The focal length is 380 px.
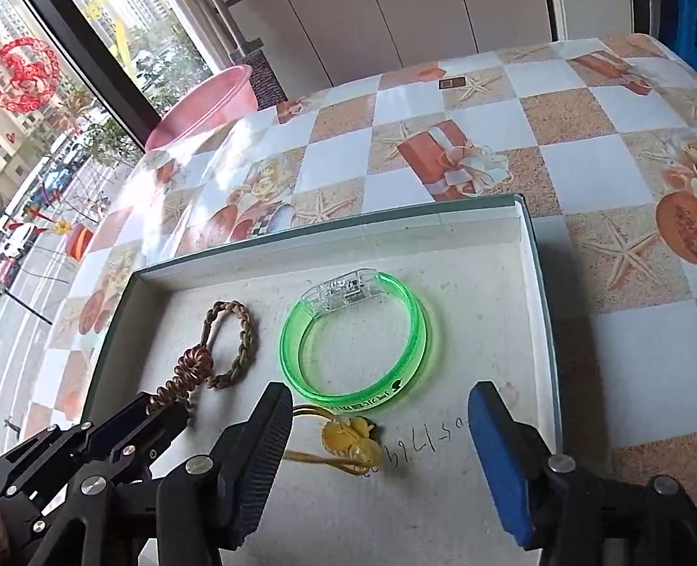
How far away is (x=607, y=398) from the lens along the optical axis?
0.132 m

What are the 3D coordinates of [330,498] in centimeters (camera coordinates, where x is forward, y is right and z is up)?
(15.5, -1.0, -9.9)

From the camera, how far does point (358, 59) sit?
49.64 inches

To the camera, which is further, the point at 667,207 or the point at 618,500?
the point at 667,207

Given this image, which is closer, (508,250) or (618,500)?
(618,500)

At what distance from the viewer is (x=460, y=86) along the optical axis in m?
0.301

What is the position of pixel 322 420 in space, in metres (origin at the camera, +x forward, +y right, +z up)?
(0.179, -0.014, -0.068)

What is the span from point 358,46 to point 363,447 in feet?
4.646

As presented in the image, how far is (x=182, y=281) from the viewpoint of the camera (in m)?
0.273

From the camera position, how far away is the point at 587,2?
762 mm

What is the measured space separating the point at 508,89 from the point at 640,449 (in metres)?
0.285

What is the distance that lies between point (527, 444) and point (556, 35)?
1475 millimetres

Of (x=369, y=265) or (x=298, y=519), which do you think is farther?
(x=369, y=265)

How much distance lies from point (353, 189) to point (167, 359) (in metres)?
0.184

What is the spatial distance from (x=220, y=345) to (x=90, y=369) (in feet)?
0.562

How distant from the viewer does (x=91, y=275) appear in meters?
0.374

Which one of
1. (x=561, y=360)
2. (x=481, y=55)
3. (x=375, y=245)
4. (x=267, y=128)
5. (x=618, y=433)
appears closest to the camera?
(x=618, y=433)

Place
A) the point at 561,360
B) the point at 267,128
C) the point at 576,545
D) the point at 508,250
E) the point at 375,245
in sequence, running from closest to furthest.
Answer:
1. the point at 576,545
2. the point at 561,360
3. the point at 508,250
4. the point at 375,245
5. the point at 267,128

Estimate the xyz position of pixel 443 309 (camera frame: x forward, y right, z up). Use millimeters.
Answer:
(187, 48, -13)

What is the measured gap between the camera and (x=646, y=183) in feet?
0.568

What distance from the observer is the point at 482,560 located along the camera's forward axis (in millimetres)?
116

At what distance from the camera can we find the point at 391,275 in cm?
21.1

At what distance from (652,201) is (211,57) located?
153.9 cm
